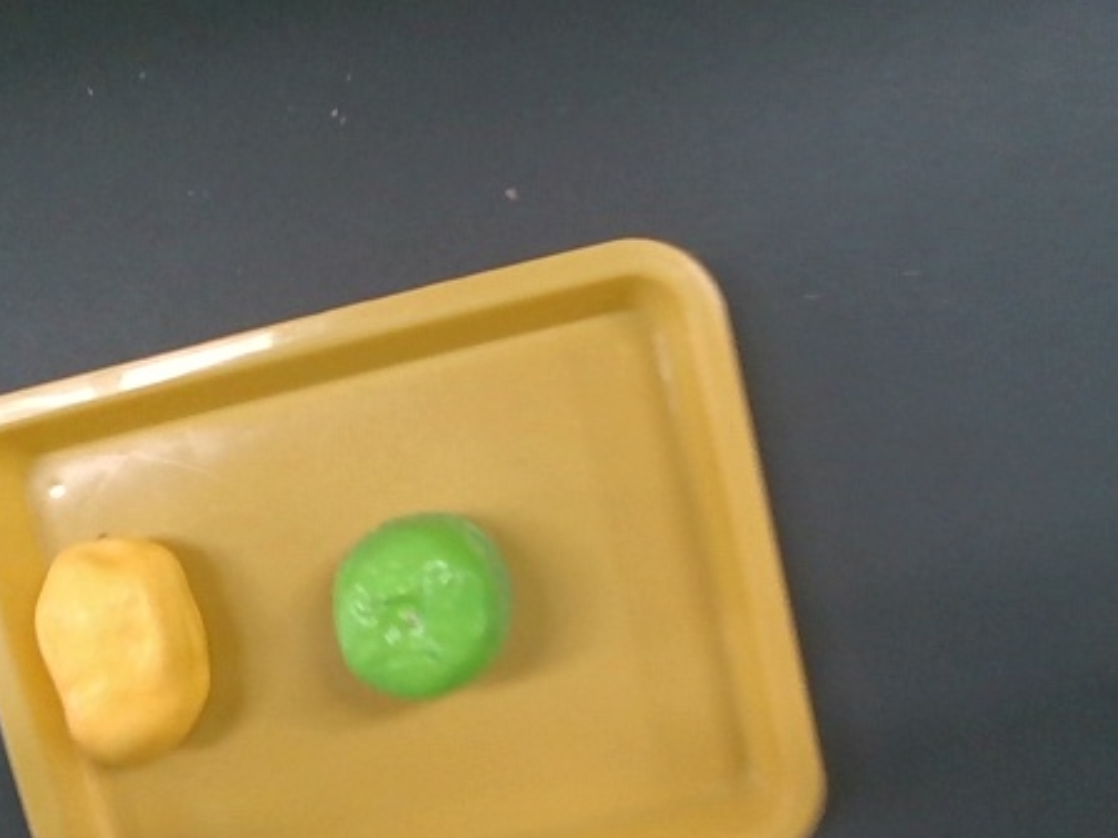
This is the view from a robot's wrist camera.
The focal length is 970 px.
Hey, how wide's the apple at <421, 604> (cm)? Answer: About 6.6 cm.
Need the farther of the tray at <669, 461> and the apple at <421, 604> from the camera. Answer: The tray is further away.
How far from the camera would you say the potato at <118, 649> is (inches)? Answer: 14.1 in or so.
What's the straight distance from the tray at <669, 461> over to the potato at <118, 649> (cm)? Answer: Looks like 23.2 cm.
